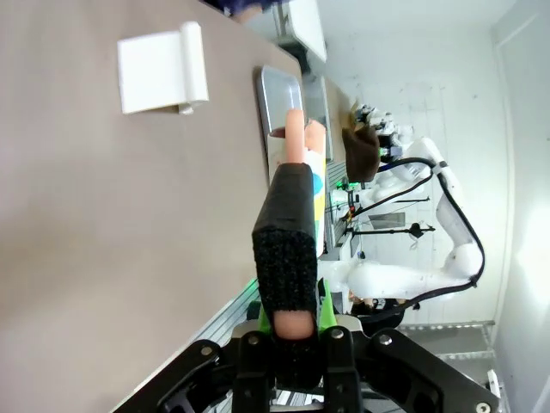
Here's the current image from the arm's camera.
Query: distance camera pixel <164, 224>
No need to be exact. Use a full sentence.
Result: Along the camera's viewing axis, pixel <164, 224> is 43 cm out.
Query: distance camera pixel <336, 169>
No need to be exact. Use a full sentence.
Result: Along the camera's viewing axis, pixel <336, 169> is 240 cm out.
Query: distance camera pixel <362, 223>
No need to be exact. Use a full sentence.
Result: Along the camera's viewing axis, pixel <362, 223> is 298 cm out.
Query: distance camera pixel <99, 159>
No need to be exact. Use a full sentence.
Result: Along the camera's viewing axis, pixel <99, 159> is 32 cm out.
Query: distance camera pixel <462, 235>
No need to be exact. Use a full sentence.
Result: Along the camera's viewing axis, pixel <462, 235> is 86 cm out.
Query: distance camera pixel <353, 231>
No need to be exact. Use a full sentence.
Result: Along the camera's viewing axis, pixel <353, 231> is 273 cm out.
